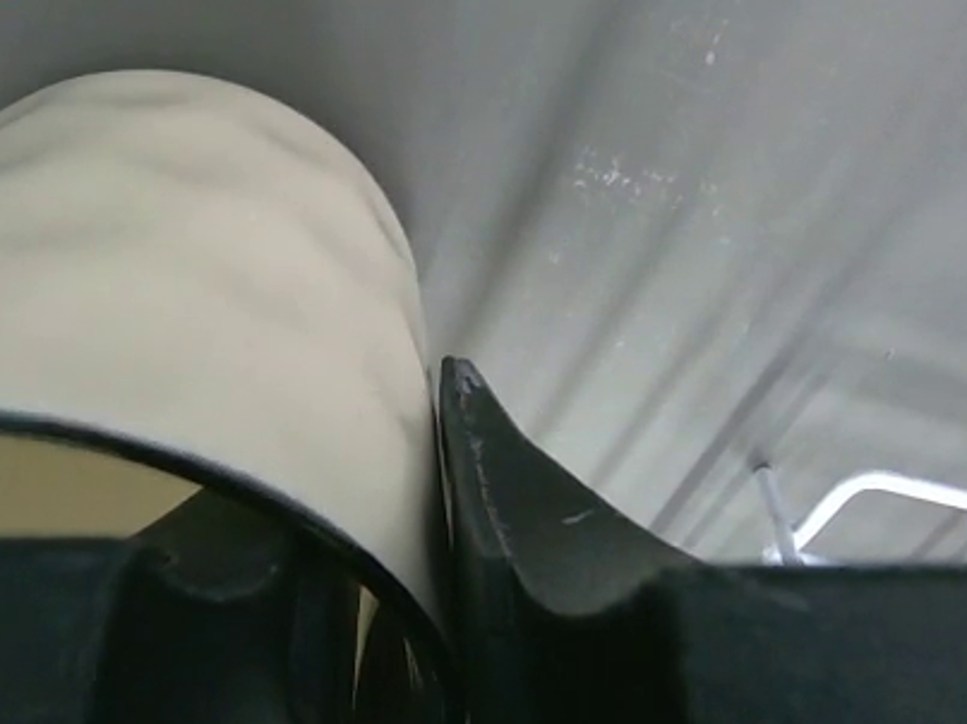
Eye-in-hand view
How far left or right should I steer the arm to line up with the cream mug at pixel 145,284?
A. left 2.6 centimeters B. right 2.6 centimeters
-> A. left 2.6 centimeters
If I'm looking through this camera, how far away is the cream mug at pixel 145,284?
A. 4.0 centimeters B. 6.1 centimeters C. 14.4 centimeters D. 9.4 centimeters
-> D. 9.4 centimeters
